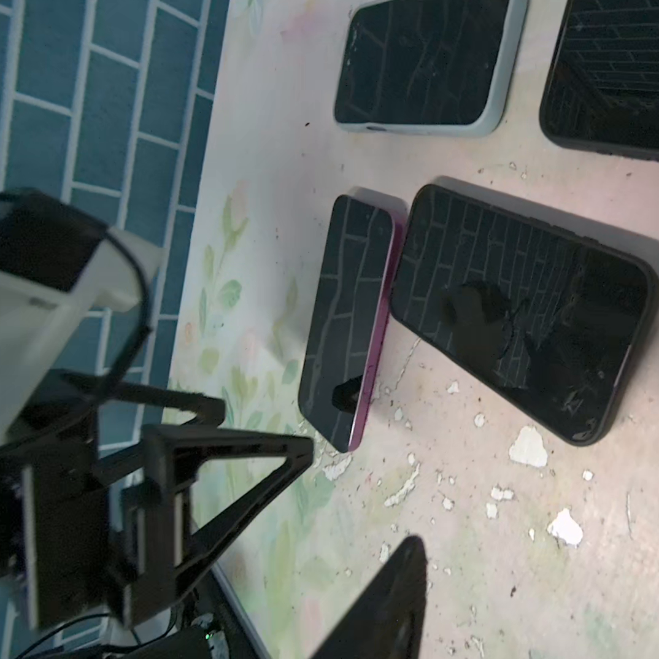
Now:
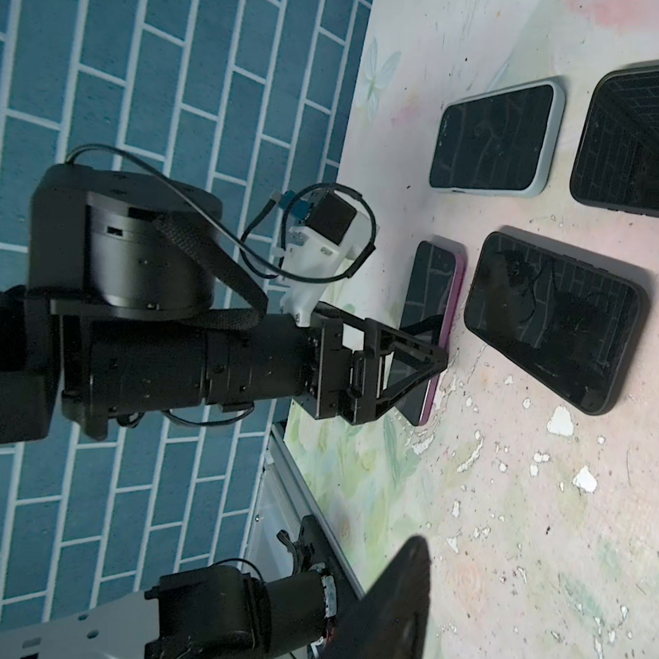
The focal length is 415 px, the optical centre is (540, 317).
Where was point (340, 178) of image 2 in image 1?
[215, 114]
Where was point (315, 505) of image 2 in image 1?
hidden
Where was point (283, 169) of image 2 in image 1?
[130, 98]
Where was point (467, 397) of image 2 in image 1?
[396, 408]
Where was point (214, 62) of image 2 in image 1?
out of view
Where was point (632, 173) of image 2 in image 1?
[636, 98]
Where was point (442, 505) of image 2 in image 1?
[366, 548]
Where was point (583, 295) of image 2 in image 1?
[561, 275]
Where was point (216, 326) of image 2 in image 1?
moved
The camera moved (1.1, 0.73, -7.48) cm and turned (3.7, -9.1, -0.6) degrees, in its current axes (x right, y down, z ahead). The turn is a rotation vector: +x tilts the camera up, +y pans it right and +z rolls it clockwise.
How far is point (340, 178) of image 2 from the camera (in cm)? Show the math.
Same point in image 1: (215, 114)
Lens distortion: small, but non-square pixels can throw off triangulation
Depth ≈ 56.4 cm
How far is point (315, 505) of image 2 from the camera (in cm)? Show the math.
Same point in image 1: hidden, so can't triangulate
Depth ≈ 50.7 cm
